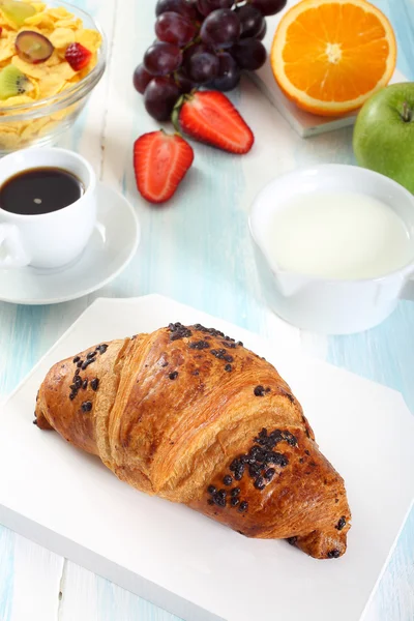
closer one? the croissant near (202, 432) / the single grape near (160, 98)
The croissant.
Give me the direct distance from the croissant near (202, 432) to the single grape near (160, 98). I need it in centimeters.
28.1 cm.
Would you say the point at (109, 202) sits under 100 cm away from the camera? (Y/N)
Y.
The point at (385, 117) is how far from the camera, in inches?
24.7 in.
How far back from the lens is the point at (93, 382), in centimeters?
49.5 cm.
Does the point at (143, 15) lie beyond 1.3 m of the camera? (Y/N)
N.
